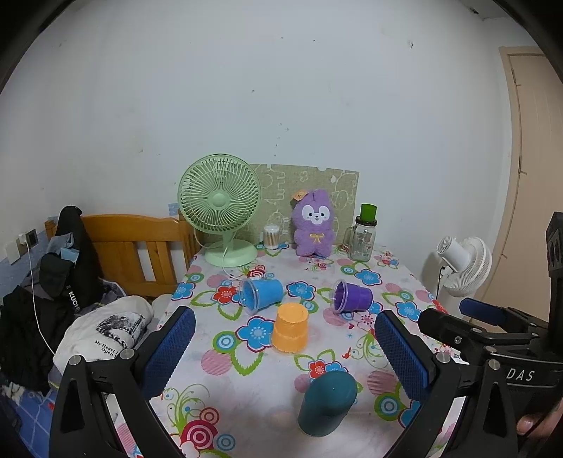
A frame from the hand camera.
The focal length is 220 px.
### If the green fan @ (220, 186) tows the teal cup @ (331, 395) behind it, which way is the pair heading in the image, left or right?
left

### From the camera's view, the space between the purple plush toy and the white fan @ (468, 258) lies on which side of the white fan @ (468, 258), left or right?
left

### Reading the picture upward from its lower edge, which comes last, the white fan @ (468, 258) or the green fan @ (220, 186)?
the green fan

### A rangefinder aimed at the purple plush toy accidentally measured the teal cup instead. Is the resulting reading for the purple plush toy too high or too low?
too low

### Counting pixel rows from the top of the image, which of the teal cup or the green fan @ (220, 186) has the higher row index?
the teal cup

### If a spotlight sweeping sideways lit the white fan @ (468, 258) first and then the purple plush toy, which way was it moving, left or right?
left

